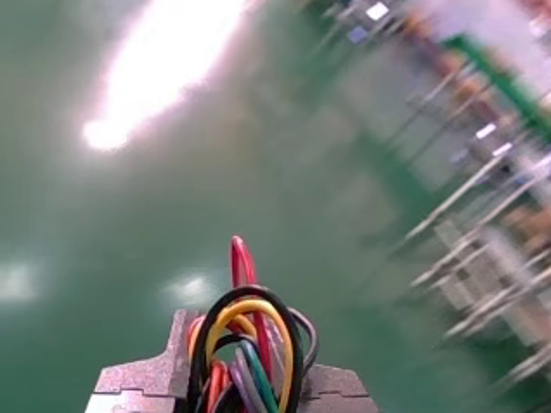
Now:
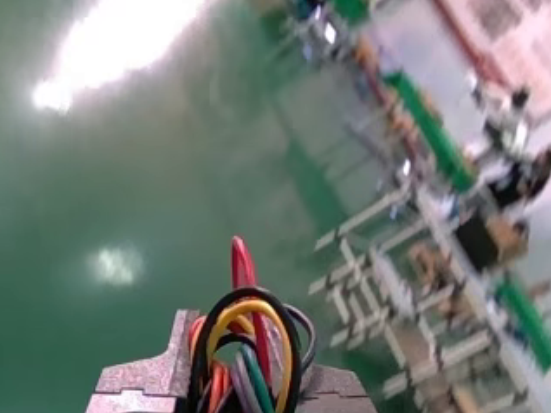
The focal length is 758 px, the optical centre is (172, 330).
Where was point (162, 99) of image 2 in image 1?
[219, 112]
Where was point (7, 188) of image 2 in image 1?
[89, 240]
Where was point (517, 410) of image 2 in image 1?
out of view
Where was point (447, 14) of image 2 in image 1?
out of view
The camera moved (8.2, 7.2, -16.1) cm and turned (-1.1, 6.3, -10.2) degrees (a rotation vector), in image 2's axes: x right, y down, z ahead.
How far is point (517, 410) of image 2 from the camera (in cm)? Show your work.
Same point in image 1: out of view, so can't triangulate
Depth ≈ 396.0 cm
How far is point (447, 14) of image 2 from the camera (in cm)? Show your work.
Same point in image 1: out of view, so can't triangulate
Depth ≈ 613.2 cm
